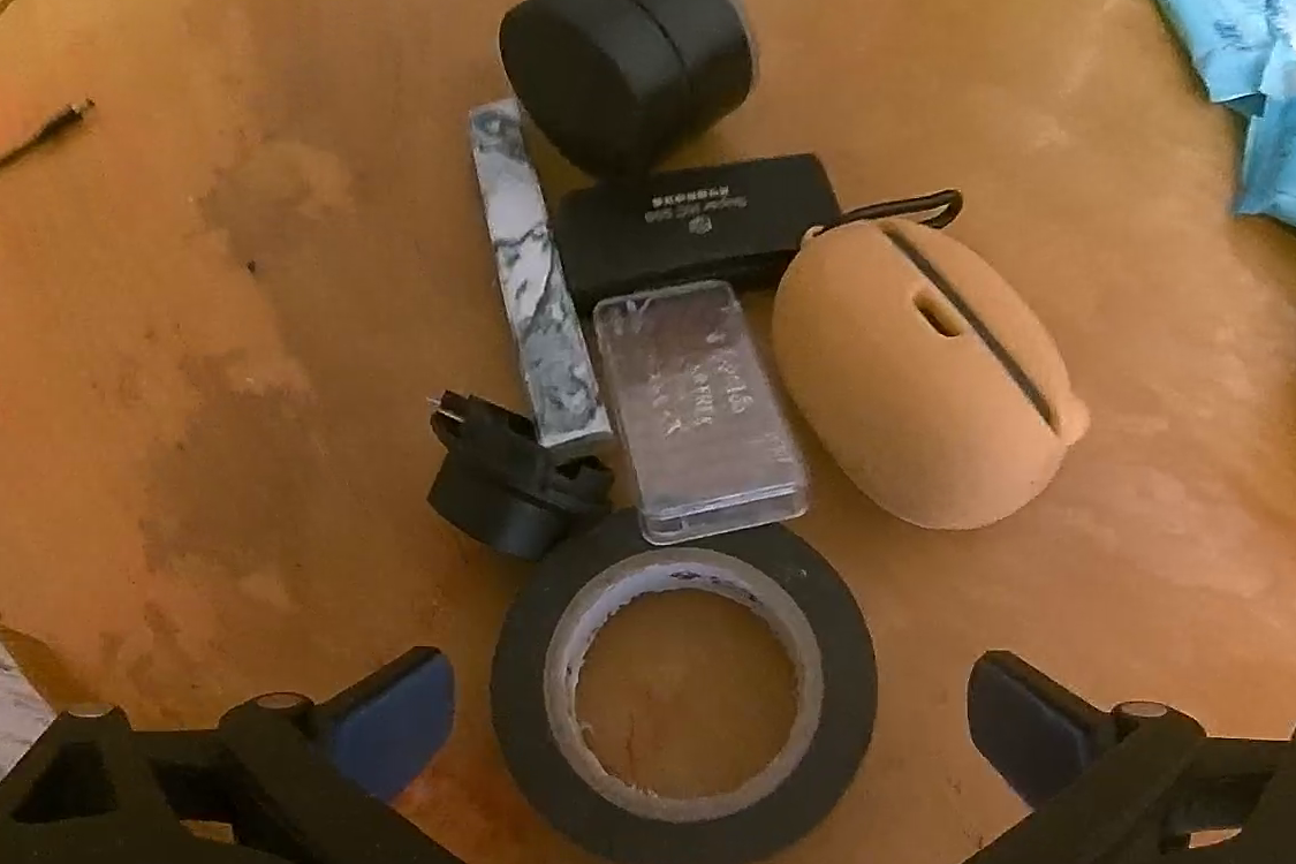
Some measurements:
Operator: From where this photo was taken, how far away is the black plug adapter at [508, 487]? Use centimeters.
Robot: 16.3 cm
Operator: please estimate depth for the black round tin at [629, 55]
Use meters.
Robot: 0.185 m
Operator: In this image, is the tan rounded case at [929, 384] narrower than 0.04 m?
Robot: no
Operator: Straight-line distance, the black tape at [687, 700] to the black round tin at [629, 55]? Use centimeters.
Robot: 14.4 cm
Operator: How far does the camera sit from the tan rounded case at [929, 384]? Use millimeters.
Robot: 158 mm
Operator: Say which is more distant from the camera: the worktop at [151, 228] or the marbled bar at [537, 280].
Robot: the worktop
